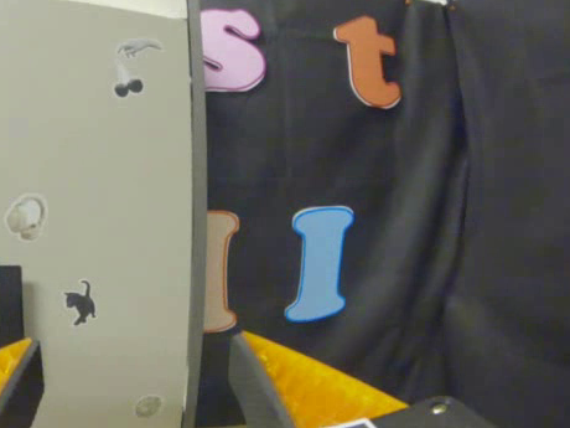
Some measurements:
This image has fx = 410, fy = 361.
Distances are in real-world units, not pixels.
**Question:** Quick check: how far is the spot at pixel 107,179 from the spot at pixel 461,130? Roughly is fine. Tell me briefly.
**Answer:** roughly 100 centimetres

**Question:** Distance from camera to the spot at pixel 461,130: does it exceed 50 centimetres?
**Answer:** yes

**Question:** i need the depth for the spot at pixel 190,68
Roughly is fine. Tell me briefly.
**Answer:** Depth: 47 centimetres.

**Question:** Give the depth of the spot at pixel 134,39 relative to the camera. Roughly is fine. Tell me briefly.
**Answer:** Maybe 42 centimetres.

